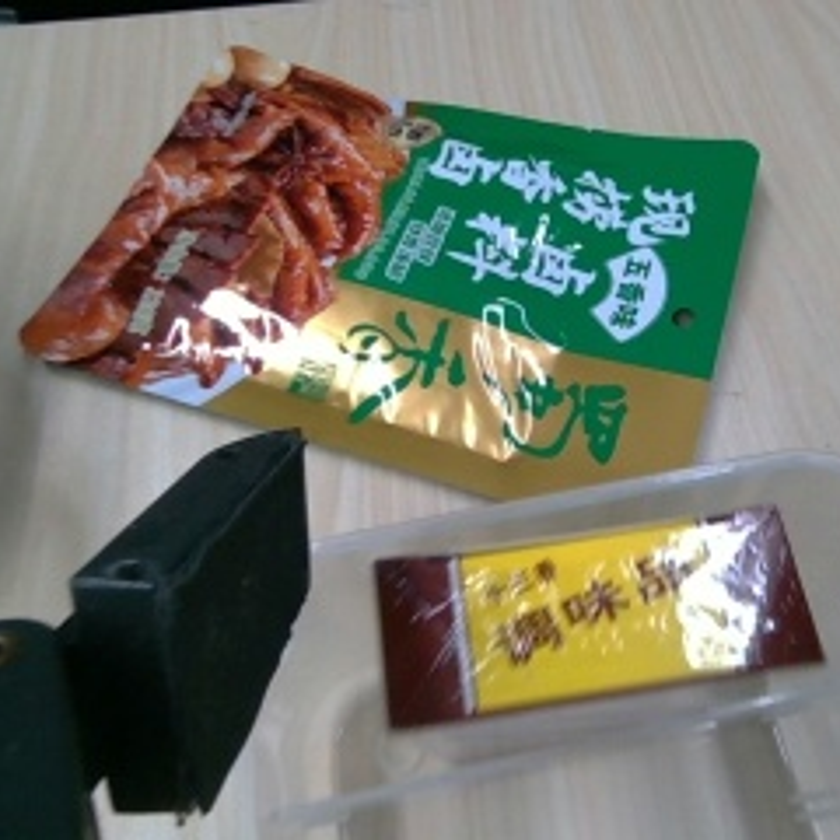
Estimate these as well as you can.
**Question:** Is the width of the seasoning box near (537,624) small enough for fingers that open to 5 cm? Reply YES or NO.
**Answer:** YES.

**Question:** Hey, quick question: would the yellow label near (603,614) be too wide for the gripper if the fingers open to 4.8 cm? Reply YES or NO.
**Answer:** NO.

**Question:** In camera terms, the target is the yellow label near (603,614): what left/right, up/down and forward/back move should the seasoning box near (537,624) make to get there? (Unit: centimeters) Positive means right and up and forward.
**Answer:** [+0.9, +0.1, +0.0]

